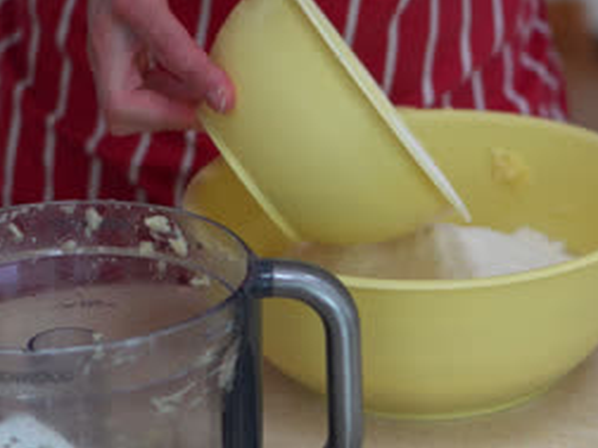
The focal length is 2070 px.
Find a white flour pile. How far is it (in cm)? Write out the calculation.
Location: (442, 254)
Edges: (293, 257), (565, 250)
Size in pixels = √((565 − 293)² + (257 − 250)²) = 272 px
Actual size ≈ 15.3 cm
Depth = focal length × actual size ÷ size in pixels = 2070 × 15.3 ÷ 272 = 116.4 cm
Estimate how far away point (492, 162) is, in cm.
129.5
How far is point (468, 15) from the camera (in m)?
1.463
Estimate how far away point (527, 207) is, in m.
1.299
